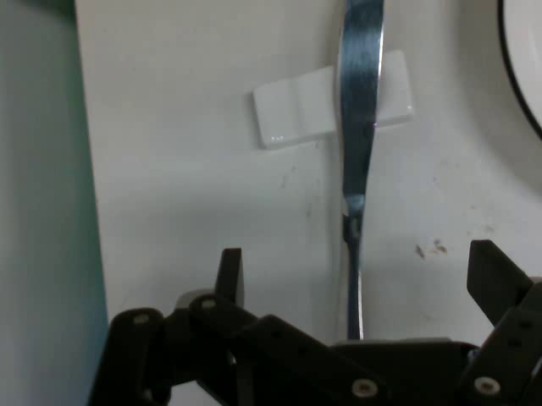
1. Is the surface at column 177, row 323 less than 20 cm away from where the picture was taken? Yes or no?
yes
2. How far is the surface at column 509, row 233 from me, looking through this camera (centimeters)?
about 24.2 cm
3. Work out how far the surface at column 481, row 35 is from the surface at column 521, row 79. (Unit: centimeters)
about 4.0 cm
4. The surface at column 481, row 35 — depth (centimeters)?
about 24.3 cm
